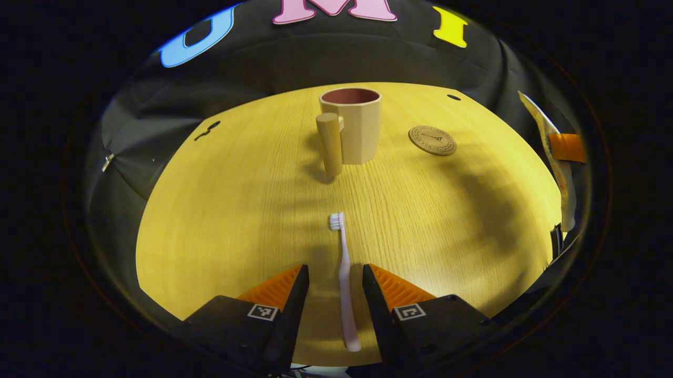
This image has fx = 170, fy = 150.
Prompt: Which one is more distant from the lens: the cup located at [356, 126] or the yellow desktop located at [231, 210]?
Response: the yellow desktop

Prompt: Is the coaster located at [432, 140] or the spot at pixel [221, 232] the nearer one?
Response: the spot at pixel [221, 232]

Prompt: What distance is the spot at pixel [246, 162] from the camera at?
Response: 26.4 centimeters

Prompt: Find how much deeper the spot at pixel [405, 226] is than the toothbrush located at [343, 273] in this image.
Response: 2.6 centimeters

